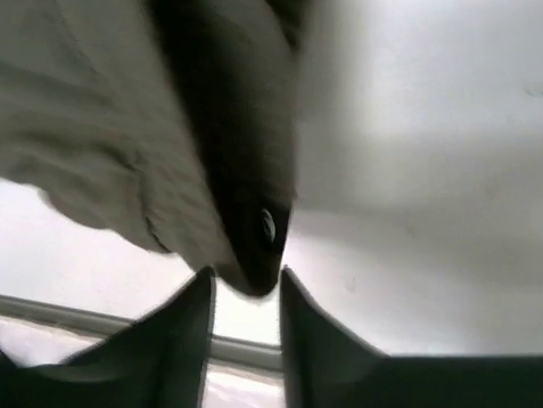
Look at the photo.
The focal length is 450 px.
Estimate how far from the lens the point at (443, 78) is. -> The point at (443, 78) sits about 5.8 in away.
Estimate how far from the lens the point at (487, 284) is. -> The point at (487, 284) sits about 7.2 in away.
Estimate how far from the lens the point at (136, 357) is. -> The point at (136, 357) sits about 2.9 in away.
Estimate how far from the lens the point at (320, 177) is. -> The point at (320, 177) sits about 7.5 in away.
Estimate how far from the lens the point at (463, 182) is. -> The point at (463, 182) sits about 6.5 in away.
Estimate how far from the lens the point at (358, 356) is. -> The point at (358, 356) sits about 3.0 in away.
